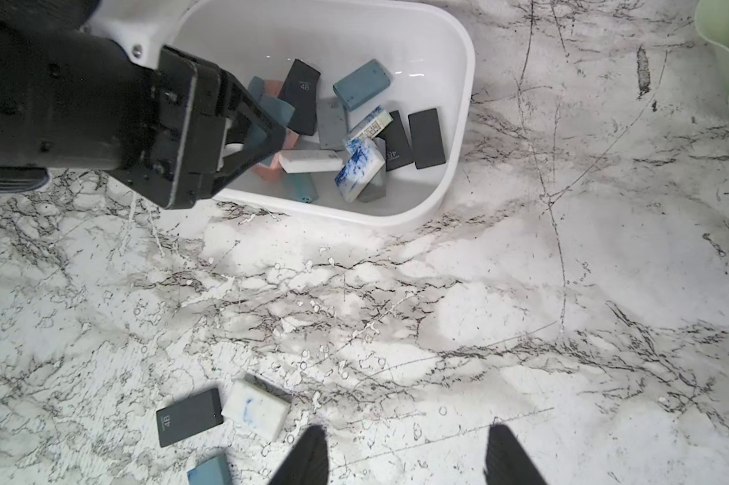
[request] Horizontally in the frame, is the hand to the right or left of the black eraser at [189, 416]?
[reply] right
[request] With respect to the black eraser at [189, 416], what is the relative position of the blue eraser at [208, 480] along the camera's left/right, up/down and forward/back axes? (in mm) A rough figure will do.
[reply] right 22 millimeters / down 35 millimeters / back 15 millimeters
